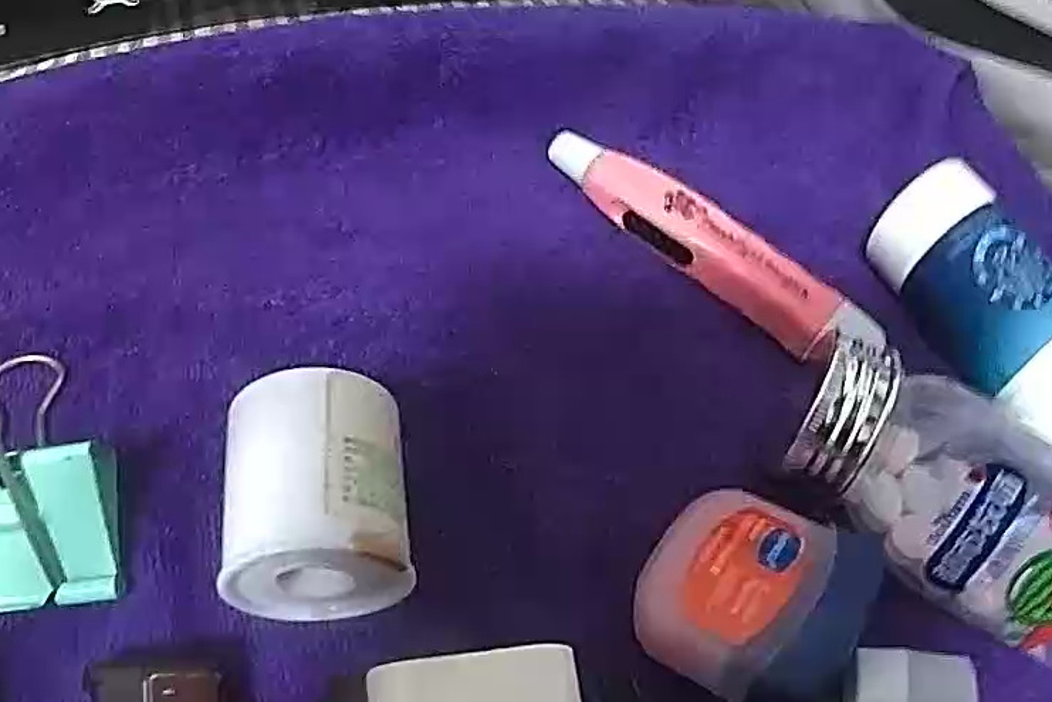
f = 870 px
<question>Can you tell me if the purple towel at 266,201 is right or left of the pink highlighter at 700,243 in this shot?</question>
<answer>Left.</answer>
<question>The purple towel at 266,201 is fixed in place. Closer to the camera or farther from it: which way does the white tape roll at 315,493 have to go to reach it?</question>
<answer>Farther.</answer>
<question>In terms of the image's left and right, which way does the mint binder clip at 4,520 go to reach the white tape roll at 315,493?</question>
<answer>Right.</answer>
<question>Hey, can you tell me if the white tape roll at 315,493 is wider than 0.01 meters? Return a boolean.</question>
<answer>True</answer>
